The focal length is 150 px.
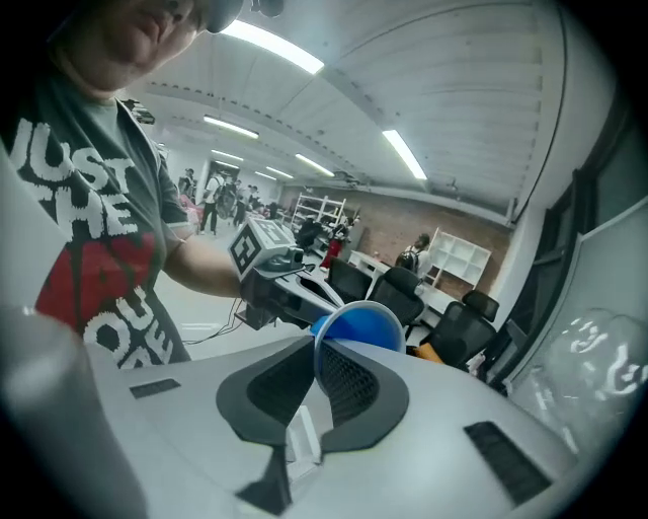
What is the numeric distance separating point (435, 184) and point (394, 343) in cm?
365.6

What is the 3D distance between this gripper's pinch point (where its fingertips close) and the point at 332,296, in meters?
0.11

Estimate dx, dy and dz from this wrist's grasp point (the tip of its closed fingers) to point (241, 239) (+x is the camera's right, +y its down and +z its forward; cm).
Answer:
(-11.0, -8.4, 10.2)

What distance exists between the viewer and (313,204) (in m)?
5.01

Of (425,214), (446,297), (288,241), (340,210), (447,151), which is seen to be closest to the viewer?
(288,241)

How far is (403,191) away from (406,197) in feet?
0.59

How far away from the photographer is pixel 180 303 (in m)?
1.33

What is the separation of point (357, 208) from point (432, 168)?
90.54 inches

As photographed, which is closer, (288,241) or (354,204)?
(288,241)

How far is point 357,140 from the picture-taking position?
2.26 meters

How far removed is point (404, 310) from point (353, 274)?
0.53m

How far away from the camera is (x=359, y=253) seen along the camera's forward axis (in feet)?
12.26

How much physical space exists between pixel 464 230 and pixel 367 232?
89.20 inches

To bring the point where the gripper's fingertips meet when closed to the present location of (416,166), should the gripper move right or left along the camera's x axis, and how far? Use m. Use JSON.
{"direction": "right", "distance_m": 1.343}

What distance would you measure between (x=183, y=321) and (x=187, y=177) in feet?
14.23

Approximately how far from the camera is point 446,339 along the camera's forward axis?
3.386 feet

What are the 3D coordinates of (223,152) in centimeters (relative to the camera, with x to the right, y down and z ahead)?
(-318.5, -350.8, 386.4)

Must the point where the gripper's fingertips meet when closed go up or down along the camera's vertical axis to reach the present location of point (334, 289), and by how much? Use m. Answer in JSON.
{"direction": "down", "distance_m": 0.232}

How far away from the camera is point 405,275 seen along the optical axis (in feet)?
3.67

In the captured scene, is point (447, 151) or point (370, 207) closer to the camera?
point (447, 151)

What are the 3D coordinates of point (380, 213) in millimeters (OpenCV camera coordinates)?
(1476, -1212, 3680)

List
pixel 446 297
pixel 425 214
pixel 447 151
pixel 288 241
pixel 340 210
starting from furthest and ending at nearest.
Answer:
pixel 340 210 → pixel 425 214 → pixel 446 297 → pixel 447 151 → pixel 288 241

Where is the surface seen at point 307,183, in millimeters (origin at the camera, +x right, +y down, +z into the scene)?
(-523, -2754, 5152)

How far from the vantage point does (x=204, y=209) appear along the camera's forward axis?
3389 millimetres

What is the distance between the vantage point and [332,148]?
289.1 centimetres

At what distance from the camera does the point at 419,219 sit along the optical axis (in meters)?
2.96

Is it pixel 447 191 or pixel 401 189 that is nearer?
pixel 447 191
